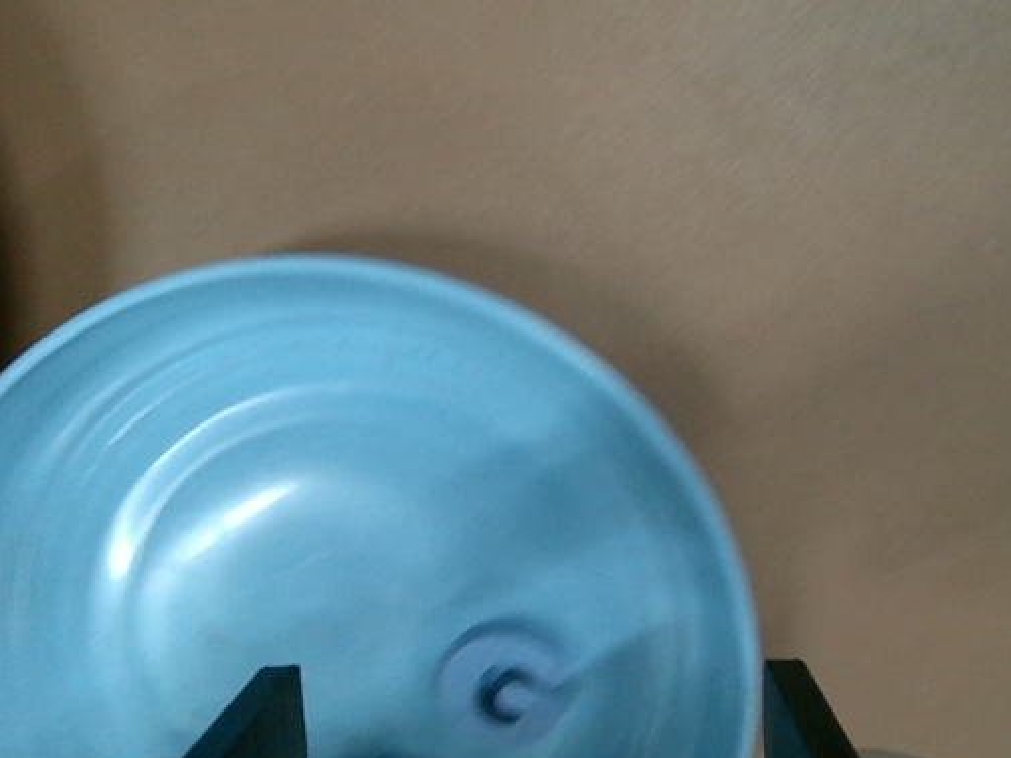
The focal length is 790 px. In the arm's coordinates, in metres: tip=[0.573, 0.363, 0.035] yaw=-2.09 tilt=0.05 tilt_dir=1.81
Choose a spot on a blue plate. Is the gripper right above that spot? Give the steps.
Blue plate: at (174, 429)
Going straight down, the gripper lands at: (545, 607)
Offset right in the picture ≈ -0.090 m
Offset up in the picture ≈ 0.048 m
Picture right, in the arm's axes = (cos(yaw), sin(yaw)) = (cos(-2.09), sin(-2.09)) = (-0.496, -0.868)
Picture up, in the arm's axes = (-sin(yaw), cos(yaw)) = (0.868, -0.496)
Move = offset right × picture right + offset up × picture up = -0.090 × (-0.496, -0.868) + 0.048 × (0.868, -0.496) = (0.086, 0.054) m
Goal = tip + move = (0.573, 0.363) + (0.086, 0.054) = (0.659, 0.417) m
Length of the move = √(0.086² + 0.054²) = 0.102 m
Lined up (within 0.02 m)? 0.102 ≥ 0.02, so no
